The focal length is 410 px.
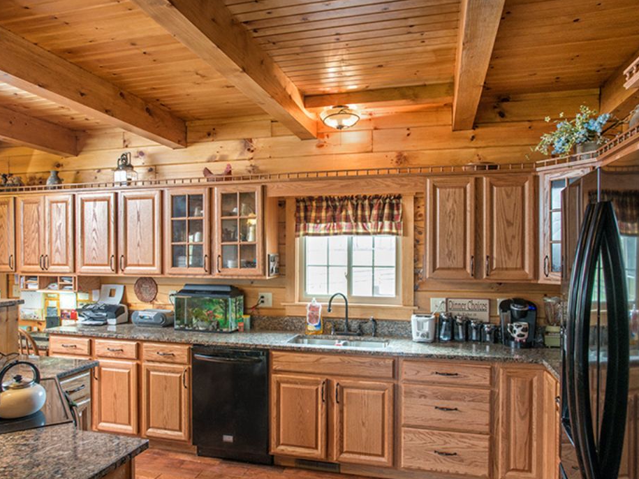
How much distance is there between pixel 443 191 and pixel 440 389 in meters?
1.34

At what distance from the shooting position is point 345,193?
3075 mm

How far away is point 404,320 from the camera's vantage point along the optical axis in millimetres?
3141

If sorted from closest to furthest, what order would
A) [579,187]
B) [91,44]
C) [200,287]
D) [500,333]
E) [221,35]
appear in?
[579,187]
[221,35]
[91,44]
[500,333]
[200,287]

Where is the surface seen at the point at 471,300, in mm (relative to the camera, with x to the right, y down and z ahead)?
(1165, 468, 3002)

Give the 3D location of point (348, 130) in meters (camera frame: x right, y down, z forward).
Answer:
(0.25, -0.89, 3.34)

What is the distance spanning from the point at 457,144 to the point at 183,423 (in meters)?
2.96

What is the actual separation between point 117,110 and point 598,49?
10.1 feet

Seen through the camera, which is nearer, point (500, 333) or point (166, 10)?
point (166, 10)

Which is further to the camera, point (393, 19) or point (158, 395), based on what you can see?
point (158, 395)

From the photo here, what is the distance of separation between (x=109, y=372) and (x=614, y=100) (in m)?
4.12

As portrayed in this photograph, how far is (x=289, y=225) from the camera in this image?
11.3 feet

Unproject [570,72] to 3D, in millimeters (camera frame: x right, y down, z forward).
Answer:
(1634, -1083, 2583)

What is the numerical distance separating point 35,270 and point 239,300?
198 centimetres

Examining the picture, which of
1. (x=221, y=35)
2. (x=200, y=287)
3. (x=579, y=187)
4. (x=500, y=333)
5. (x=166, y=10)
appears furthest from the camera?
(x=200, y=287)

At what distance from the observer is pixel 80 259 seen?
12.2 feet

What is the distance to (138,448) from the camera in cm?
138

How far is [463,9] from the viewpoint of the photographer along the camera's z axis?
166cm

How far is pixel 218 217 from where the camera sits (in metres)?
3.33

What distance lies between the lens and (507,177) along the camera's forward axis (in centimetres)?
270

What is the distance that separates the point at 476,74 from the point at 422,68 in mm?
508

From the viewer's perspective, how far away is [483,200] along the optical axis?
9.02ft
